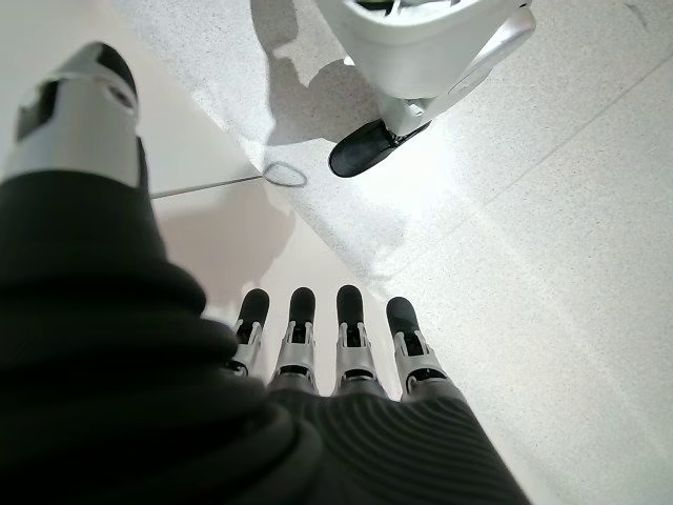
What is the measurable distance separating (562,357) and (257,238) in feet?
2.120

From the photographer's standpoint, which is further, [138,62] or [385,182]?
[385,182]

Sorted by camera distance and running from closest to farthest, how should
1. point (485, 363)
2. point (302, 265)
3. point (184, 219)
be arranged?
1. point (184, 219)
2. point (302, 265)
3. point (485, 363)

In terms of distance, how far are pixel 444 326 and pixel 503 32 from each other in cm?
50.4

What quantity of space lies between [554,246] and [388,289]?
291mm

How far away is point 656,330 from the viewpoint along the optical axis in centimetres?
61.3

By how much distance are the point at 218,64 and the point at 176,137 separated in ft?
0.924

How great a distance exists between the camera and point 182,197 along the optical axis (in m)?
0.230

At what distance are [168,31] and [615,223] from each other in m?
0.789

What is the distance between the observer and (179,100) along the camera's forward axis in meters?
0.405

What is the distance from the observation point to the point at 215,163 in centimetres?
35.2

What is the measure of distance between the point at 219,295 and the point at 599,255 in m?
0.676

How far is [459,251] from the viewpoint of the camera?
1.922 feet

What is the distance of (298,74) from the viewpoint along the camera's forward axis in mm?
523

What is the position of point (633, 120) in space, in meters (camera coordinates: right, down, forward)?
(0.507, -0.179, 0.538)

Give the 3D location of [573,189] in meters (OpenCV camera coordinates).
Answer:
(0.430, -0.072, 0.561)

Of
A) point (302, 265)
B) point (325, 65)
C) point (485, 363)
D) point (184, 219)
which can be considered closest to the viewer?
point (184, 219)

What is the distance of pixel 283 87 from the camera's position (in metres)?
0.528

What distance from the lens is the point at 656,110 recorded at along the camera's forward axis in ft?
1.754

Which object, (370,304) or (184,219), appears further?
(370,304)

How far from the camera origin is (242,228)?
284mm

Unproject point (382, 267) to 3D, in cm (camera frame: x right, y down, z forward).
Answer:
(12.3, 6.2, 59.2)

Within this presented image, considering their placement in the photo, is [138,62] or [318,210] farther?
[318,210]
